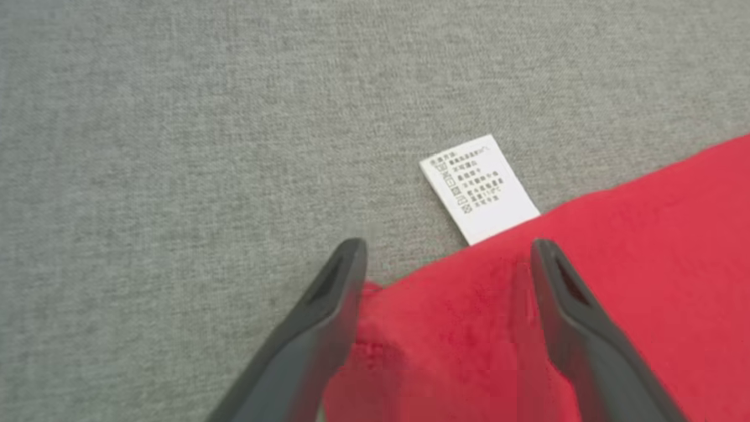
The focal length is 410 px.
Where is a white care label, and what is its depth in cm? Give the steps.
Position in the image: (481, 187)
Edge pixels: (453, 147), (504, 230)
Size in the image = √((504 − 453)² + (230 − 147)²) = 97 px
Actual size ≈ 3.0 cm
Distance = focal length × actual size ÷ size in the image = 410 × 3.0 ÷ 97 = 12.7 cm
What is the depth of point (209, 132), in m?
0.11
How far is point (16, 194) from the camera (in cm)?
9.8
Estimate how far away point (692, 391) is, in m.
0.11
